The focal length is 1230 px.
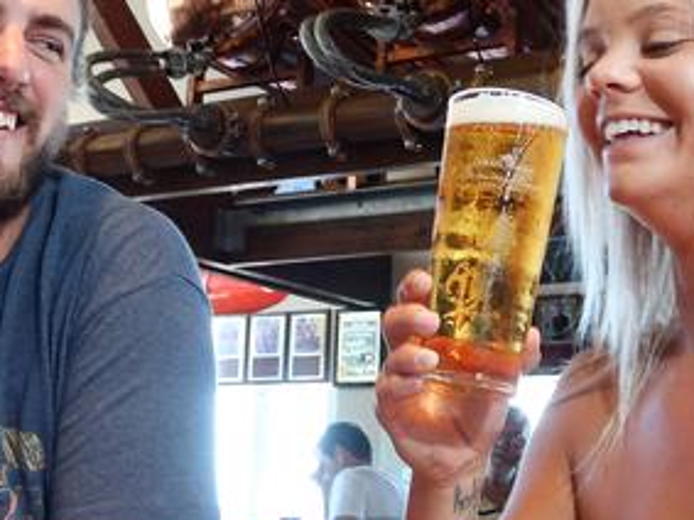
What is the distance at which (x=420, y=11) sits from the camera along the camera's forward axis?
3.39 meters

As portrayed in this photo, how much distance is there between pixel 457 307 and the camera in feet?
3.39

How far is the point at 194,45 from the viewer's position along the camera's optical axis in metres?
3.88

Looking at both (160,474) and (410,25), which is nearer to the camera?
(160,474)

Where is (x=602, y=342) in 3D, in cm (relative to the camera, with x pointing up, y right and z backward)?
(-10, 32, -155)

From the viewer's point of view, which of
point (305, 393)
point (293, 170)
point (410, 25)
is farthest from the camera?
point (305, 393)

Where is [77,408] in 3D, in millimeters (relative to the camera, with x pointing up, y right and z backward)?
(-165, -301, -1377)

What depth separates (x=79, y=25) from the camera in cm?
170

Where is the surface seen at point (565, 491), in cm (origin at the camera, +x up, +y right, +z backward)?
(-27, 25, -144)

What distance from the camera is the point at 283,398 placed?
9.68m

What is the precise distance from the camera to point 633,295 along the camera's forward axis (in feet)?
4.92

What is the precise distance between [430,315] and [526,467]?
0.53m

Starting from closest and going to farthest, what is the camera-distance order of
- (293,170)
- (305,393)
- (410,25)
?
(410,25) → (293,170) → (305,393)

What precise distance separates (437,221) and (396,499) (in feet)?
13.6

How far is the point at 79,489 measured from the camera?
1.31m

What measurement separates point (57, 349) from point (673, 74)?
0.76 m

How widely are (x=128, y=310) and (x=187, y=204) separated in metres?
4.16

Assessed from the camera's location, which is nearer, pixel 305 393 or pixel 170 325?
pixel 170 325

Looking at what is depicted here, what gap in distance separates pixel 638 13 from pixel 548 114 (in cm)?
32

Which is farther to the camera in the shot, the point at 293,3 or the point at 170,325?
the point at 293,3

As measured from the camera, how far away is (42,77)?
5.09 ft

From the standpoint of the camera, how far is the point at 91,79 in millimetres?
3620

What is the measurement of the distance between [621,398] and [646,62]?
403 millimetres
